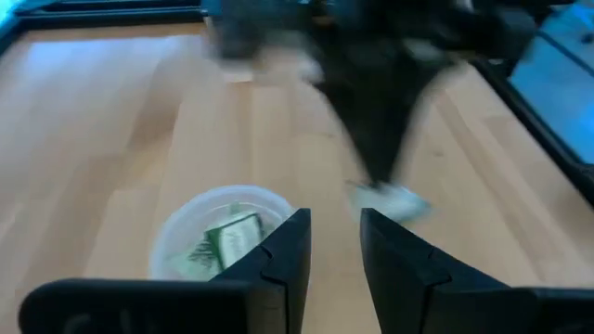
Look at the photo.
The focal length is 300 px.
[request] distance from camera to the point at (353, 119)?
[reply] 0.173 metres
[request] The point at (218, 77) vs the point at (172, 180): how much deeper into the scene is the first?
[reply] 0.119 metres
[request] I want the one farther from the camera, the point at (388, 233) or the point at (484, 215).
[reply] The point at (484, 215)
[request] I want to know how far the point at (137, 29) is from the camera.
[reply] 0.521 metres
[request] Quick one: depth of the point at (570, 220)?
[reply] 0.279 metres
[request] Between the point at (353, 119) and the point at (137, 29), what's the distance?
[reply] 0.517 metres
